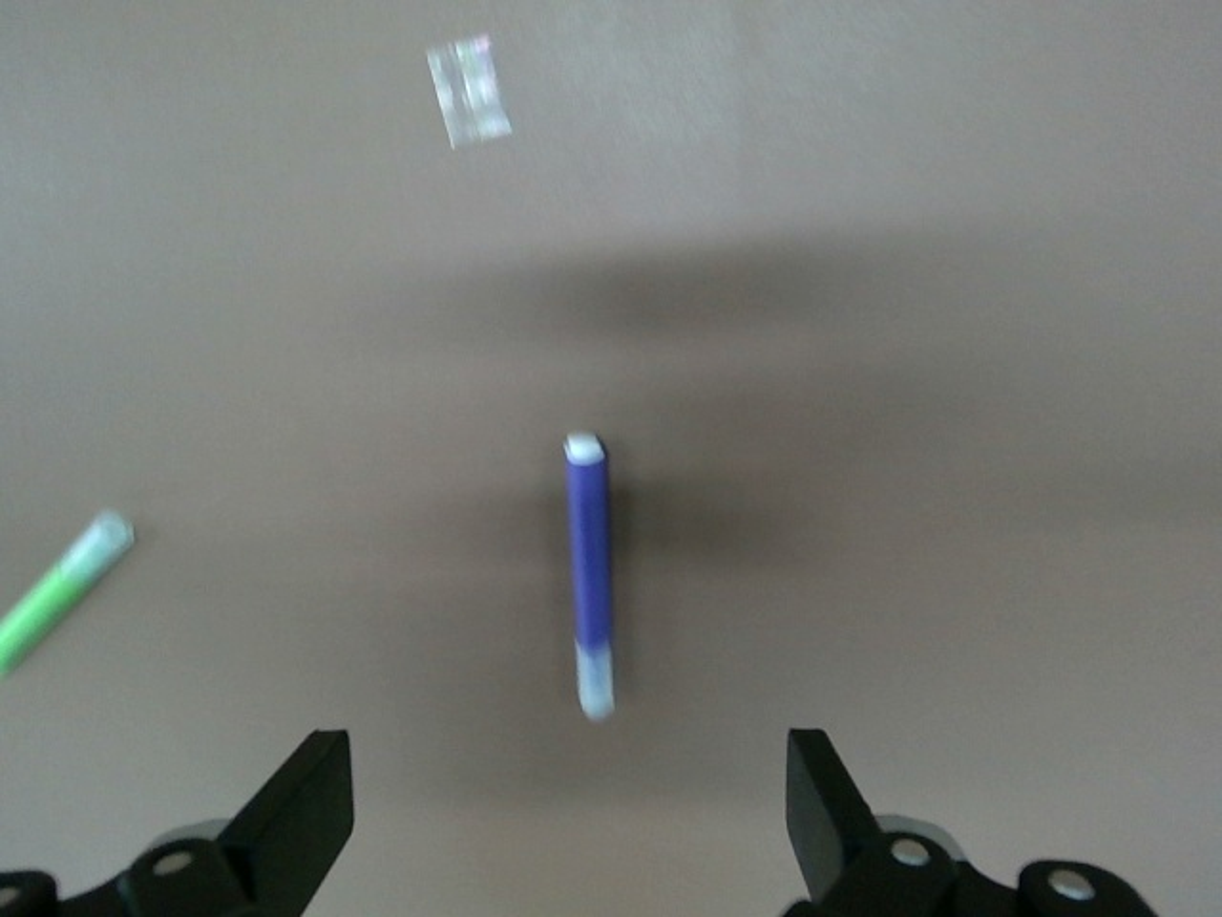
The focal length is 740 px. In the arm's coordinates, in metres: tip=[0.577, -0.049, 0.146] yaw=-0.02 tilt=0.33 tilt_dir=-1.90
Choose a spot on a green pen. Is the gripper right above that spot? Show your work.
Green pen: pixel (104, 543)
Where the gripper would land: (629, 470)
Error right in the image ≈ -0.243 m
Error up in the image ≈ -0.039 m
Image right, in the arm's axes = (cos(yaw), sin(yaw)) = (cos(-0.02), sin(-0.02)) = (1.000, -0.020)
Image up, in the arm's axes = (-sin(yaw), cos(yaw)) = (0.020, 1.000)
Move = error right × image right + error up × image up = -0.243 × (1.000, -0.020) + (-0.039) × (0.020, 1.000) = (-0.244, -0.034) m
Goal = tip + move = (0.577, -0.049) + (-0.244, -0.034) = (0.333, -0.083) m
Length of the move = √((-0.244)² + (-0.034)²) = 0.246 m
Lined up (within 0.02 m)? 0.246 ≥ 0.02, so no
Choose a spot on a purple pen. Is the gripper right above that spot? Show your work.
Purple pen: pixel (583, 449)
Where the gripper would land: (629, 470)
Error right in the image ≈ -0.017 m
Error up in the image ≈ 0.012 m
Image right, in the arm's axes = (cos(yaw), sin(yaw)) = (cos(-0.02), sin(-0.02)) = (1.000, -0.020)
Image up, in the arm's axes = (-sin(yaw), cos(yaw)) = (0.020, 1.000)
Move = error right × image right + error up × image up = -0.017 × (1.000, -0.020) + 0.012 × (0.020, 1.000) = (-0.017, 0.012) m
Goal = tip + move = (0.577, -0.049) + (-0.017, 0.012) = (0.560, -0.037) m
Length of the move = √((-0.017)² + 0.012²) = 0.021 m
Lined up (within 0.02 m)? 0.021 ≥ 0.02, so no
